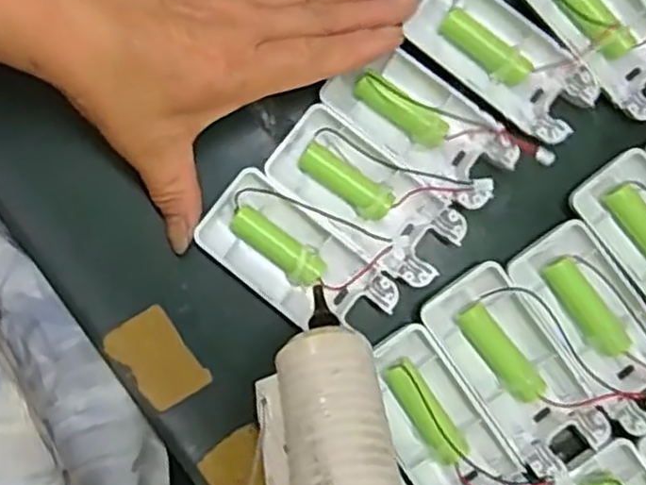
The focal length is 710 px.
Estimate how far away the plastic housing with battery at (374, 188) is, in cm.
34.9
